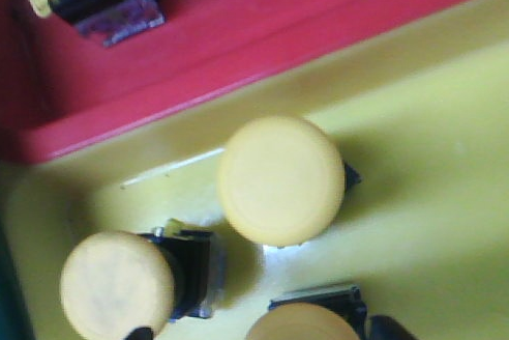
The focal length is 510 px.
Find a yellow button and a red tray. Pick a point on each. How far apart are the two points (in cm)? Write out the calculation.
Yellow button: pixel (279, 176), depth ≈ 15.4 cm
Red tray: pixel (48, 93), depth ≈ 25.5 cm
Difference across the image ≈ 12.1 cm
Depth difference = 25.5 - 15.4 = 10.1 cm
Total distance = √(difference across the image² + depth difference²) = √(12.1² + 10.1²) = 15.8 cm
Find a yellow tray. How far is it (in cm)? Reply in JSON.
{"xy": [459, 114], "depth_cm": 21.5}
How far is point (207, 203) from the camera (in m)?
0.240
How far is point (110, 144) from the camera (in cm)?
21.8
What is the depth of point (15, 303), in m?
0.195
